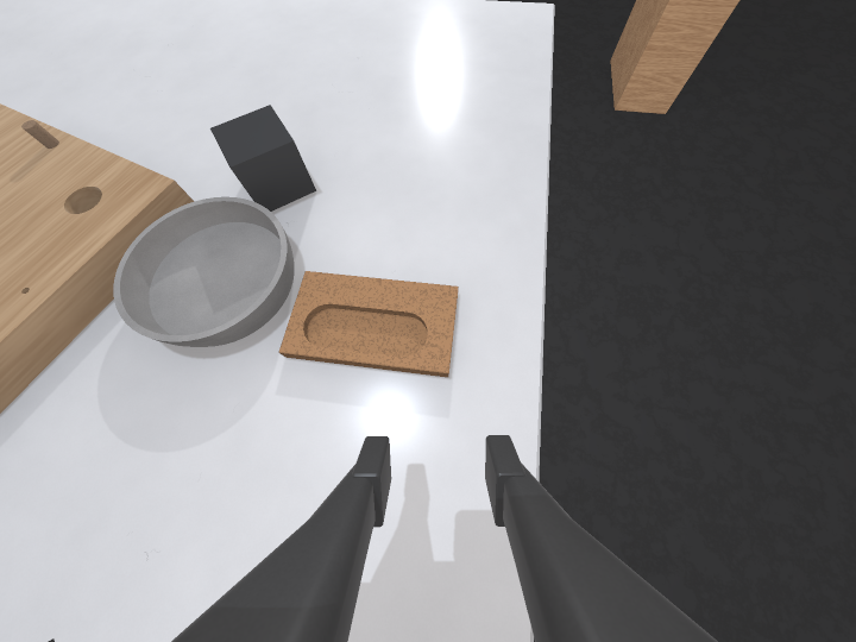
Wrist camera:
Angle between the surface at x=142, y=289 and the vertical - 14°
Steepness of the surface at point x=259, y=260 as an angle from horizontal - 0°
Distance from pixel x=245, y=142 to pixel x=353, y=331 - 14 cm
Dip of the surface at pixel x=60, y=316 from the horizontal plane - 90°
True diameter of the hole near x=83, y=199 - 2 cm
